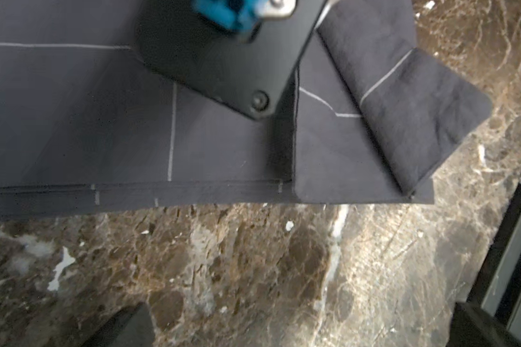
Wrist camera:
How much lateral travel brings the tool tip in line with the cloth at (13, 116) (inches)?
5.2 in to the left
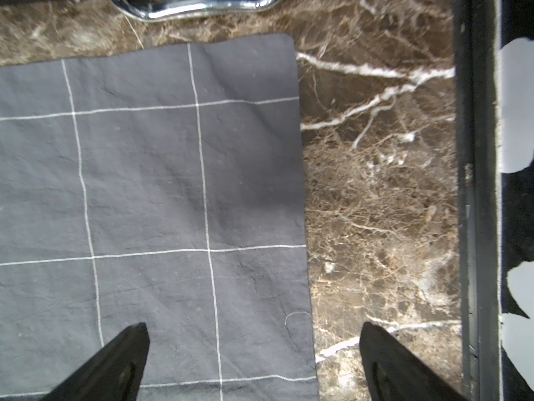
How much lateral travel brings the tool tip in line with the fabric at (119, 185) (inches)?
4.0 in to the left
